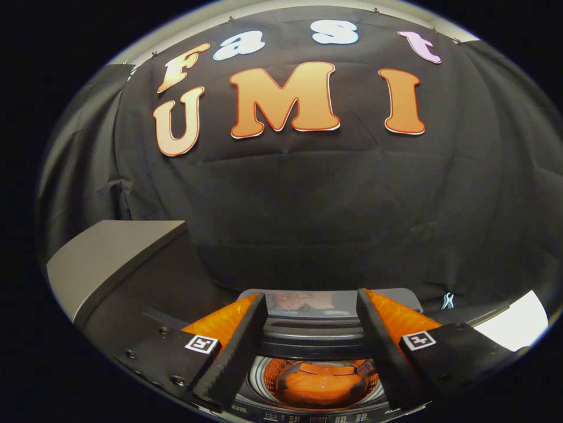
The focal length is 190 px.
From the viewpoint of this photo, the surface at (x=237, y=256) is 848 mm away.
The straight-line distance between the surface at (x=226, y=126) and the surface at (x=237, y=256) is 641 mm.
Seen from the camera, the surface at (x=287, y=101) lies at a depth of 545 mm.
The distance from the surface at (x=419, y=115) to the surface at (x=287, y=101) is 491 mm.
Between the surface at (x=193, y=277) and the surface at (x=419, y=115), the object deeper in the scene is the surface at (x=419, y=115).
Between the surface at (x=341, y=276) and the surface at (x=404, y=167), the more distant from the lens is the surface at (x=341, y=276).
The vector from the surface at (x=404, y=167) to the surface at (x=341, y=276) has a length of 611 mm.
